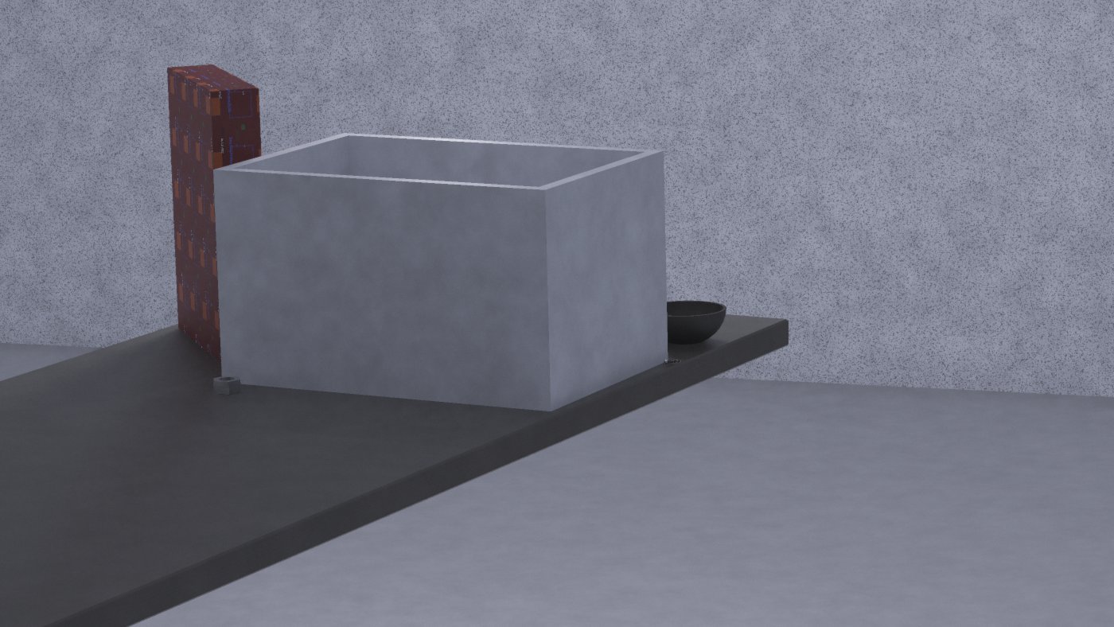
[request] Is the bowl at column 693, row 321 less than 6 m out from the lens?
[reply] yes
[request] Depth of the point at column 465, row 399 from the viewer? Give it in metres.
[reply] 4.07 m
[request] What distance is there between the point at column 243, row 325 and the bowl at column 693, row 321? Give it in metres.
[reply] 0.48 m
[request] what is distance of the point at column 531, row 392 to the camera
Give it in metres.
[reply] 4.04 m
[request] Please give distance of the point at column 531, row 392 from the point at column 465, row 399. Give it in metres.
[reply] 0.08 m
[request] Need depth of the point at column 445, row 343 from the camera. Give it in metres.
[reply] 4.07 m
